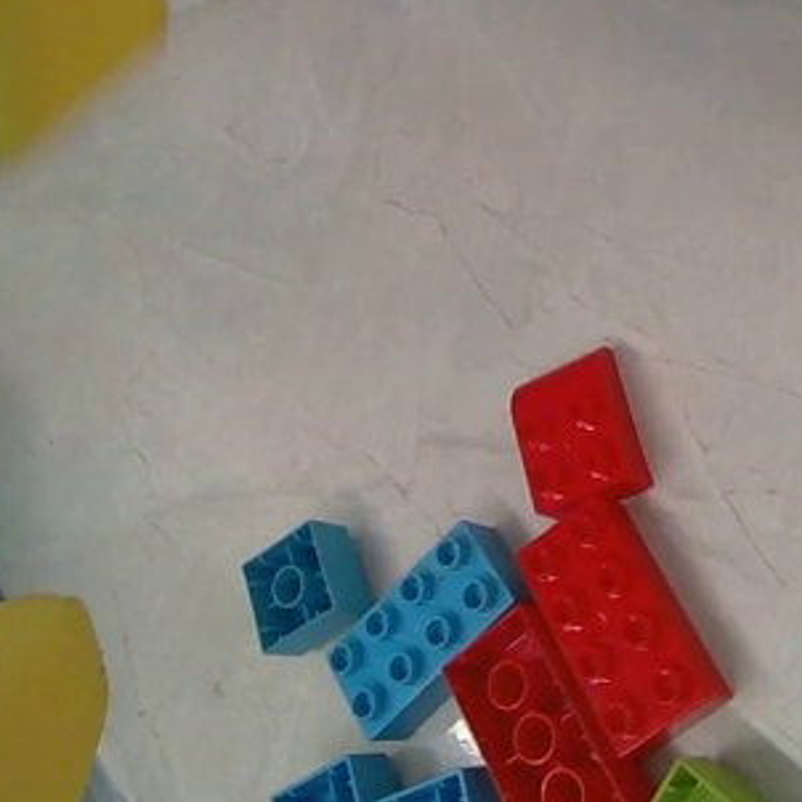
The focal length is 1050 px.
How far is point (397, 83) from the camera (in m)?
0.43
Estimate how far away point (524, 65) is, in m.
0.40
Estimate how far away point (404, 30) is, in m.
0.44
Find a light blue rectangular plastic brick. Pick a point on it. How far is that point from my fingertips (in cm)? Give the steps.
Where the fingertips would meet: at (567, 646), depth ≈ 9.3 cm
Light blue rectangular plastic brick: at (389, 662), depth ≈ 30.9 cm
Forward = object depth - fingertip depth = 30.9 - 9.3 = 21.6 cm
Right of the fingertips ≈ -4.9 cm
Down from the fingertips ≈ 8.7 cm
Distance = √(forward² + right² + down²) = √(21.6² + (-4.9)² + 8.7²) = 23.8 cm
